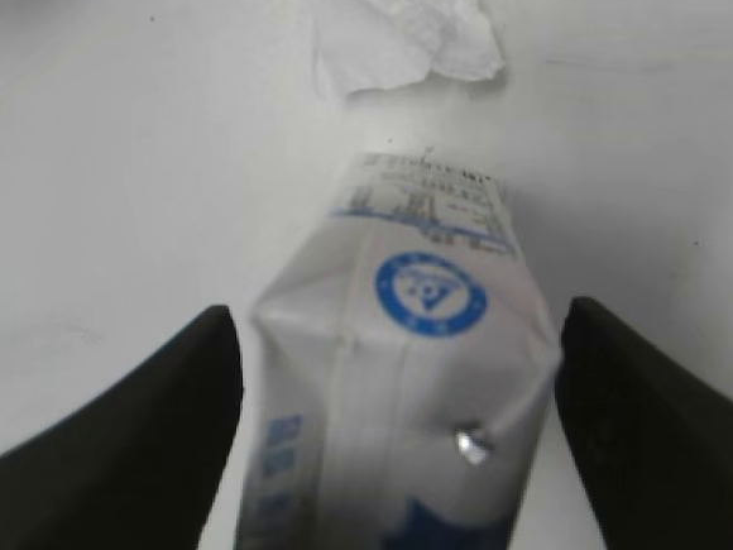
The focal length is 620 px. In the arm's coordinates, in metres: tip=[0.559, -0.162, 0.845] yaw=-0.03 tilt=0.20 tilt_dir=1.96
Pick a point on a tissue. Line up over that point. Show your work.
Tissue: pixel (399, 18)
Going straight down, the gripper lands at: (401, 353)
Gap right in the picture ≈ -0.002 m
Gap up in the picture ≈ 0.064 m
Picture right, in the arm's axes = (cos(yaw), sin(yaw)) = (cos(-0.03), sin(-0.03)) = (1.000, -0.030)
Picture up, in the arm's axes = (-sin(yaw), cos(yaw)) = (0.030, 1.000)
Move = gap right × picture right + gap up × picture up = -0.002 × (1.000, -0.030) + 0.064 × (0.030, 1.000) = (0.000, 0.064) m
Goal = tip + move = (0.559, -0.162) + (0.000, 0.064) = (0.559, -0.098) m
Length of the move = √(0.000² + 0.064²) = 0.064 m
Lined up before the move (within 0.02 m)? 0.064 ≥ 0.02, so no
